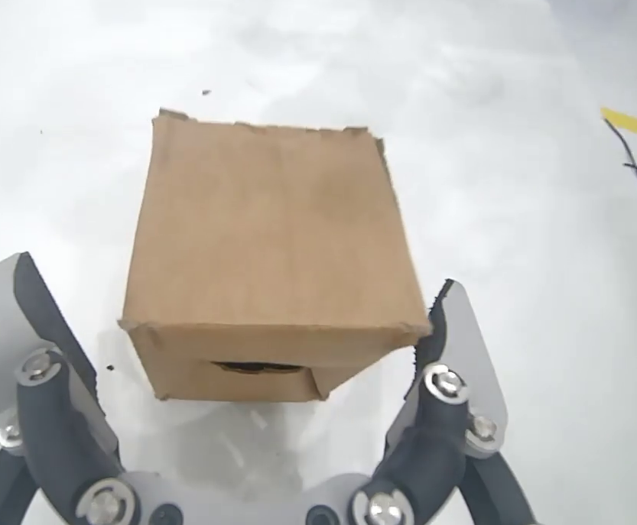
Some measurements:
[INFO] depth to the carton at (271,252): 99 mm
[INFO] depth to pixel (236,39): 285 mm
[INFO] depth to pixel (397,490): 63 mm
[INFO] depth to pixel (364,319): 91 mm
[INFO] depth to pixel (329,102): 272 mm
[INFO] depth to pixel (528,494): 172 mm
